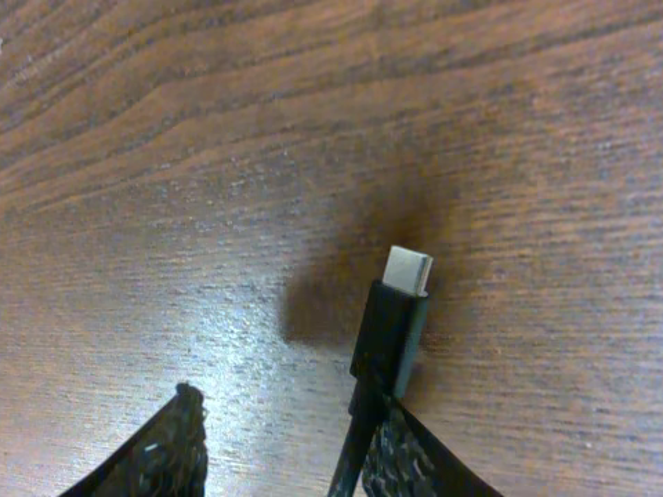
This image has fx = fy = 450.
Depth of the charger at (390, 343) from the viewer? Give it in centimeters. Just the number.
8.5
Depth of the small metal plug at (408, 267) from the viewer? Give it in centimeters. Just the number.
8.2
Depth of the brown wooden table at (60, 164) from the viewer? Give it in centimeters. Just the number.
11.3
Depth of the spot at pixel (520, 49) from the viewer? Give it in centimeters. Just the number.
6.8
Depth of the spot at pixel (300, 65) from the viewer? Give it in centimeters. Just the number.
8.0
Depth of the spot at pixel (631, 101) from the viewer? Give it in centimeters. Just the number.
6.6
